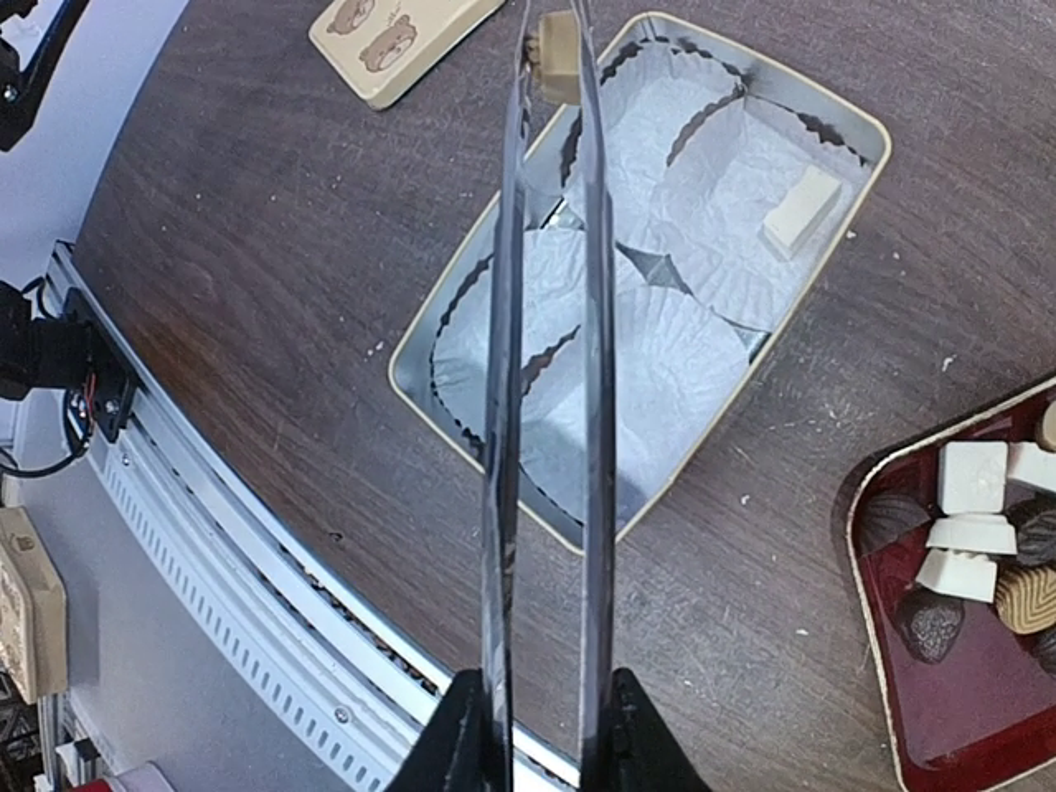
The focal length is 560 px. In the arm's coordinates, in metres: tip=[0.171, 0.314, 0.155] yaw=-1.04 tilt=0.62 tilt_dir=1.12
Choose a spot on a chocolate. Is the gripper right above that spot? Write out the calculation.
Chocolate: pixel (929, 617)
Where the gripper would land: (673, 546)
Offset right in the image ≈ 0.109 m
Offset up in the image ≈ -0.029 m
Image right, in the arm's axes = (cos(yaw), sin(yaw)) = (cos(-1.04), sin(-1.04)) = (0.506, -0.862)
Image up, in the arm's axes = (-sin(yaw), cos(yaw)) = (0.862, 0.506)
Move = offset right × image right + offset up × image up = 0.109 × (0.506, -0.862) + (-0.029) × (0.862, 0.506) = (0.030, -0.109) m
Goal = tip + move = (0.171, 0.314) + (0.030, -0.109) = (0.201, 0.205) m
Distance to move = √(0.030² + (-0.109)²) = 0.113 m
Lined up (within 0.02 m)? 0.113 ≥ 0.02, so no
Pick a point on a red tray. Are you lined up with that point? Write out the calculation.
Red tray: pixel (974, 716)
Where the gripper would land: (673, 546)
Offset right in the image ≈ 0.146 m
Offset up in the image ≈ -0.088 m
Image right, in the arm's axes = (cos(yaw), sin(yaw)) = (cos(-1.04), sin(-1.04)) = (0.506, -0.862)
Image up, in the arm's axes = (-sin(yaw), cos(yaw)) = (0.862, 0.506)
Move = offset right × image right + offset up × image up = 0.146 × (0.506, -0.862) + (-0.088) × (0.862, 0.506) = (-0.002, -0.170) m
Goal = tip + move = (0.171, 0.314) + (-0.002, -0.170) = (0.169, 0.144) m
Distance to move = √((-0.002)² + (-0.170)²) = 0.170 m
Lined up (within 0.02 m)? 0.170 ≥ 0.02, so no
